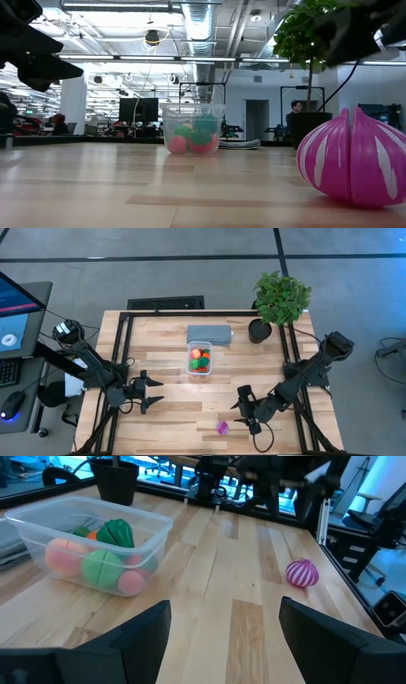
Can you tell me the distance from the gripper's fingers to the produce @ (101, 566)?
Answer: 188 millimeters from the fingertips.
Say the move that gets the fingers lined up with the tub @ (148, 525).
Answer: Move the gripper 98 millimeters to the left and 15 millimeters up.
